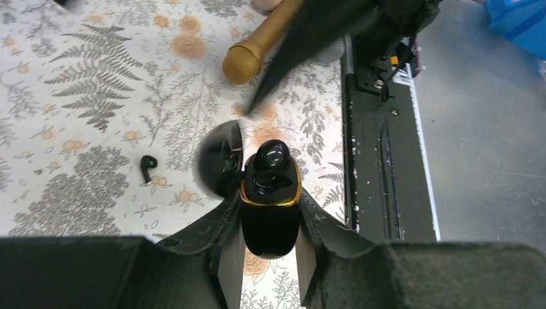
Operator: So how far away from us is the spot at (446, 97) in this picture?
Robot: 498 millimeters.
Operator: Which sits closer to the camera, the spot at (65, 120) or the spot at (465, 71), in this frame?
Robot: The spot at (65, 120).
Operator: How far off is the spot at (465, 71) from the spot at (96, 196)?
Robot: 659 millimeters.
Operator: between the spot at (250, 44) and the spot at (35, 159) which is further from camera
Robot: The spot at (250, 44).
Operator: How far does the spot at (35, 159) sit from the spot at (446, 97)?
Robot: 607 millimeters.
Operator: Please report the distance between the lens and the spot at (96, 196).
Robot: 281 millimeters.
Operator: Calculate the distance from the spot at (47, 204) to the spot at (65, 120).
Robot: 93 millimeters.
